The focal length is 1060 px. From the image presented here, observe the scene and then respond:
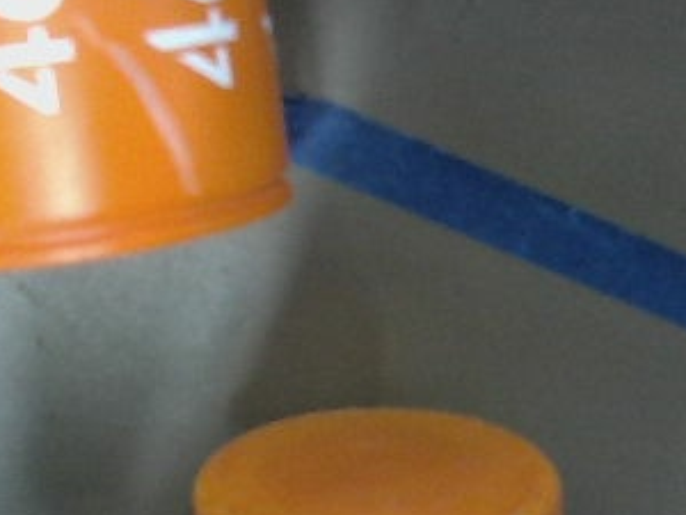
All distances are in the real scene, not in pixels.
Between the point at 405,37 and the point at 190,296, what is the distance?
50 mm

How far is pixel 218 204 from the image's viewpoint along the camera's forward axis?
11.4 centimetres

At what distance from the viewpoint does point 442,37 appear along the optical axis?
0.156 m

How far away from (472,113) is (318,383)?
0.047 meters

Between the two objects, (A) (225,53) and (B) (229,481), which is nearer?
(A) (225,53)

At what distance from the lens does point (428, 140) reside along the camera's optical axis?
0.520ft

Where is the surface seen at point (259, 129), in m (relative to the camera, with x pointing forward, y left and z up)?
(0.120, 0.010, 0.015)

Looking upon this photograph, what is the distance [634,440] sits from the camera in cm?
17.0

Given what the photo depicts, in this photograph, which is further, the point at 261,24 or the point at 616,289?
the point at 616,289

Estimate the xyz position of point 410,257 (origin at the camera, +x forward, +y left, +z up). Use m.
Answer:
(0.162, -0.010, 0.000)

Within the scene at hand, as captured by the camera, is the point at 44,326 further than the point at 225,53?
Yes

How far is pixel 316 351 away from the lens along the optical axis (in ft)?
0.538

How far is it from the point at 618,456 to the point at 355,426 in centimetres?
4.7

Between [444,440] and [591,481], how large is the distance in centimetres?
3.8

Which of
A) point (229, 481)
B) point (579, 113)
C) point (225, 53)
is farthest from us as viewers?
point (579, 113)

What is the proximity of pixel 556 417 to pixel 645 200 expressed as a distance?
0.037 meters

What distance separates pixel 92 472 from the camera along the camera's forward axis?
0.543ft

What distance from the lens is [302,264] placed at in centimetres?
16.1

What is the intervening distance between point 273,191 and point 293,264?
40 mm

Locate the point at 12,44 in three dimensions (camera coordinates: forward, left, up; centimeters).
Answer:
(10.5, 3.3, 2.1)

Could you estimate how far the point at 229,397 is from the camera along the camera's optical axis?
165 millimetres

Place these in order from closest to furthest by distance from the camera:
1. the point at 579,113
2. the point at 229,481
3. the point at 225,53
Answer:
the point at 225,53
the point at 229,481
the point at 579,113

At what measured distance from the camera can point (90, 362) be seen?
0.533 ft
